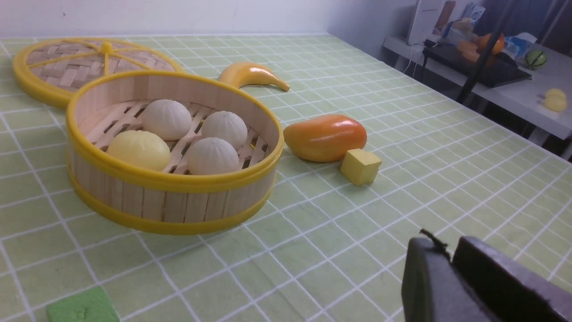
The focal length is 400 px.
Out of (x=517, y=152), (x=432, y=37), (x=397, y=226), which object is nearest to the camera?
(x=397, y=226)

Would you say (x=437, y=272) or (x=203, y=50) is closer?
(x=437, y=272)

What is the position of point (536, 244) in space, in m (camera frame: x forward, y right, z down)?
(0.519, 0.317, 0.101)

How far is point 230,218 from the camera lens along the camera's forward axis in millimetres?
397

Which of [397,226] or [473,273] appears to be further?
[397,226]

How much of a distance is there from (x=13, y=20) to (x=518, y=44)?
1431 millimetres

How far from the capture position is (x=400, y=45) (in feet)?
4.303

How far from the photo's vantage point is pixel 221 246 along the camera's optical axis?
0.380m

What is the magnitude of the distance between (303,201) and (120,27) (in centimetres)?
50.7

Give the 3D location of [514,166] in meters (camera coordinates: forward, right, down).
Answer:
(0.699, 0.389, 0.001)

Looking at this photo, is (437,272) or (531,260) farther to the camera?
(531,260)

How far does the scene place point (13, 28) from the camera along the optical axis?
62.1cm

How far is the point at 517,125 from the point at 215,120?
0.980 m

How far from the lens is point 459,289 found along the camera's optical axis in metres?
0.090

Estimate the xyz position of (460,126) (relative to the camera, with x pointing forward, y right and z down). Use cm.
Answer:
(78.8, 33.4, -7.7)

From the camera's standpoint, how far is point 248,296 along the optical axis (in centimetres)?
34.3

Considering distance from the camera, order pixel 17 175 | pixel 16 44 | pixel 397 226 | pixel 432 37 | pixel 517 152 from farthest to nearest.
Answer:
1. pixel 432 37
2. pixel 517 152
3. pixel 16 44
4. pixel 397 226
5. pixel 17 175

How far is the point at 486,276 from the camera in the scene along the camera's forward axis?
9.5 cm

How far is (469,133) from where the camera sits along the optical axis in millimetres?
774

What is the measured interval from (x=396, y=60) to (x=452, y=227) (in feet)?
3.255

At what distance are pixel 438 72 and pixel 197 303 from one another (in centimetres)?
112.3

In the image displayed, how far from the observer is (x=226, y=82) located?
610 millimetres

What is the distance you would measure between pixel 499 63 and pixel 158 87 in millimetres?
1162
